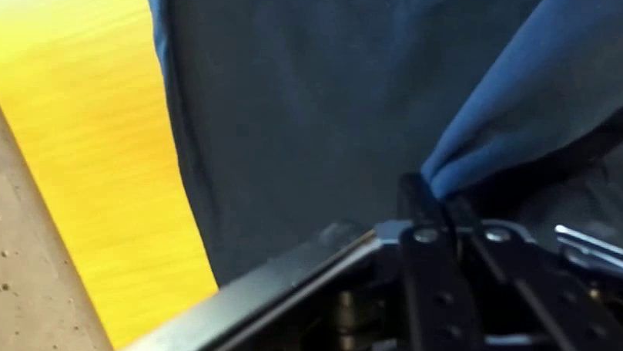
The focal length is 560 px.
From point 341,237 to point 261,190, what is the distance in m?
0.147

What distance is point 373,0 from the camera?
0.760ft

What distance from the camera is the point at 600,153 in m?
0.212

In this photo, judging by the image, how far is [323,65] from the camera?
0.243 metres

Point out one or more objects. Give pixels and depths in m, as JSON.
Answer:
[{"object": "shirt", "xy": [335, 46], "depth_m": 0.239}]

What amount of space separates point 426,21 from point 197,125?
112 millimetres

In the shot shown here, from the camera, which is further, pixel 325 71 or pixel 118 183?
pixel 118 183

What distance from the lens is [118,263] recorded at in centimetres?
29.6

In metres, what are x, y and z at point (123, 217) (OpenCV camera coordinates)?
(-0.094, 0.021, 0.288)

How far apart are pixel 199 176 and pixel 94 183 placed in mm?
56

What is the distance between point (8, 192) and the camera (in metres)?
0.278

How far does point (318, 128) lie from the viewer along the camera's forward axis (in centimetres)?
25.1

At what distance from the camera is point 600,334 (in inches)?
3.30

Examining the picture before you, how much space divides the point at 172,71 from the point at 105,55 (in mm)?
35

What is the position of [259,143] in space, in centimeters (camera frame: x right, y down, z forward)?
(-2.4, -1.5, 26.0)

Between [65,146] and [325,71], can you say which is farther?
[65,146]

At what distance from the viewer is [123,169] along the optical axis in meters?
0.279
